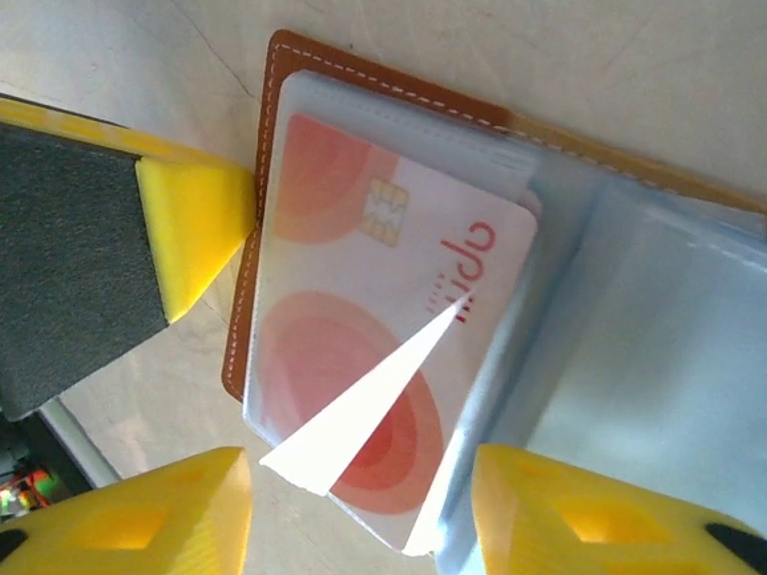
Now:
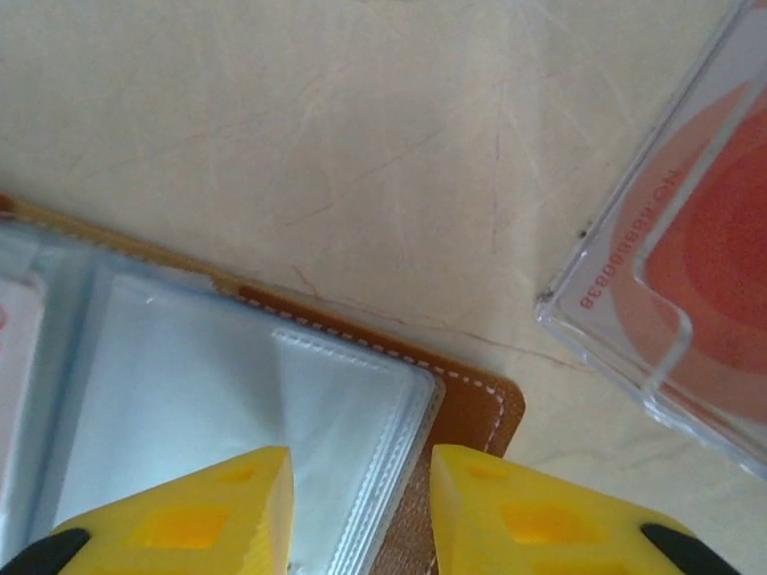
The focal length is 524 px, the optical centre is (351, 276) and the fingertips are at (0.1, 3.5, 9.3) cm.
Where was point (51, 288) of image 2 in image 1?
[545, 211]
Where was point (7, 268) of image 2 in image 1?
[502, 187]
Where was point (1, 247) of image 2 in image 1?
[498, 164]
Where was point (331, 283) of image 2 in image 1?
out of view
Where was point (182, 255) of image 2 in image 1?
[727, 187]
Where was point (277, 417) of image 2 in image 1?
out of view
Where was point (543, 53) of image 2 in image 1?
out of view
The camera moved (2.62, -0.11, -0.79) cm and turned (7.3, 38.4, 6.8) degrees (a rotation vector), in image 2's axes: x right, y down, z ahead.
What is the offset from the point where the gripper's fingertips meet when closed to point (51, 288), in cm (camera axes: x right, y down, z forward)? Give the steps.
Match in image 1: (545, 211)
Lens distortion: small
With the camera's turn undone = (545, 211) rotated by (-7.3, -38.4, -6.8) degrees = (175, 280)
Parallax in x = 175 − 51 = 124 px
Pixels from centre = 175 − 351 = -176 px
Depth = (focal length × move right − pixels from centre × move ahead) ÷ parallax = (524 × 2.62 − (-176) × (-0.79)) ÷ 124 = (1372.88 − 139.04) ÷ 124 = 1233.84 ÷ 124 = 10.0 cm
Right of the camera = (x − centre x) × depth ÷ focal length = (51 − 351) × 10.0 ÷ 524 = -5.7 cm
Down from the camera = (y − centre y) × depth ÷ focal length = (288 − 276) × 10.0 ÷ 524 = 0.2 cm
From the fingertips = (right, down, depth) − fingertips = (-5.7, 0.2, 10.0) − (0.1, 3.5, 9.3) = (-5.8, -3.3, 0.7) cm
Is that point where the fingertips would close? no
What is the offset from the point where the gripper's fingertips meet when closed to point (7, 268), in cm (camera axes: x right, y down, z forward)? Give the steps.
Match in image 1: (502, 187)
Lens distortion: small
With the camera's turn undone = (502, 187) rotated by (-7.3, -38.4, -6.8) degrees = (128, 259)
Parallax in x = 128 − 7 = 121 px
Pixels from centre = 128 − 351 = -223 px
Depth = (focal length × move right − pixels from centre × move ahead) ÷ parallax = (524 × 2.62 − (-223) × (-0.79)) ÷ 121 = (1372.88 − 176.17) ÷ 121 = 1196.71 ÷ 121 = 9.9 cm
Right of the camera = (x − centre x) × depth ÷ focal length = (7 − 351) × 9.9 ÷ 524 = -6.5 cm
Down from the camera = (y − centre y) × depth ÷ focal length = (268 − 276) × 9.9 ÷ 524 = -0.2 cm
From the fingertips = (right, down, depth) − fingertips = (-6.5, -0.2, 9.9) − (0.1, 3.5, 9.3) = (-6.6, -3.7, 0.6) cm
Is that point where the fingertips would close? no
